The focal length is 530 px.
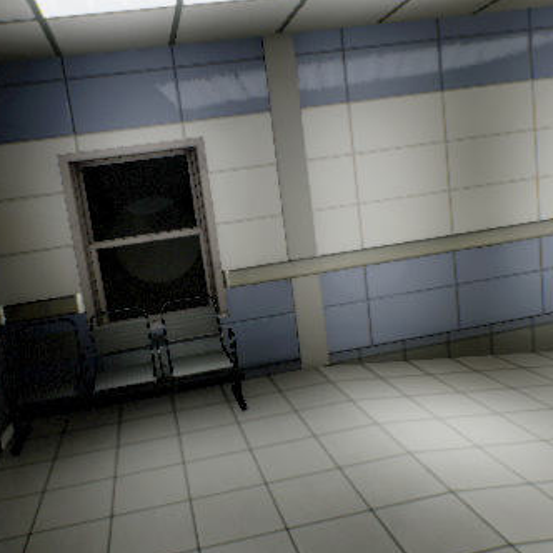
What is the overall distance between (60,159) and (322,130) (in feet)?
8.27

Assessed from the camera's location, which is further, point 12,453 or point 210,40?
point 210,40

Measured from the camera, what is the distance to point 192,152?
512cm

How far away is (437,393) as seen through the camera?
487 cm

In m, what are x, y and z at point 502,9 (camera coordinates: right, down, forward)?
(2.18, -2.63, 5.53)

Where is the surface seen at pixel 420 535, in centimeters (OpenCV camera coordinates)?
(73, 135, 287)

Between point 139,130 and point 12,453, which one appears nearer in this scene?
point 12,453

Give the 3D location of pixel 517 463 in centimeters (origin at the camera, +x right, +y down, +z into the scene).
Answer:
(152, 120, 361)

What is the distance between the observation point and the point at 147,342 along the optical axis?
4.92 m

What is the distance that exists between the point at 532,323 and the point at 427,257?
1.47 meters

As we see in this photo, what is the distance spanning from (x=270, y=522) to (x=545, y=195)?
4.73 metres

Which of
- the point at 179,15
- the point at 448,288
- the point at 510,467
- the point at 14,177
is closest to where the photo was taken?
the point at 510,467

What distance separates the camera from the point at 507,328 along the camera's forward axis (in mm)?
6130

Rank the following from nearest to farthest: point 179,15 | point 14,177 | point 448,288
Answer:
point 179,15
point 14,177
point 448,288

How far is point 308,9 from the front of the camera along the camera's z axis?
4.49m

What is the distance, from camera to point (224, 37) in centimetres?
486

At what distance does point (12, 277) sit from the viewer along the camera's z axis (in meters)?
4.75

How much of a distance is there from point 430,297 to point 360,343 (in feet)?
2.95

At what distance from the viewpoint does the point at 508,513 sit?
9.95 ft

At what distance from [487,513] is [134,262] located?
360cm

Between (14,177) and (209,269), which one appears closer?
(14,177)

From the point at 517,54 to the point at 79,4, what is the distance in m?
4.41

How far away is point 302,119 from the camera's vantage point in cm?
527
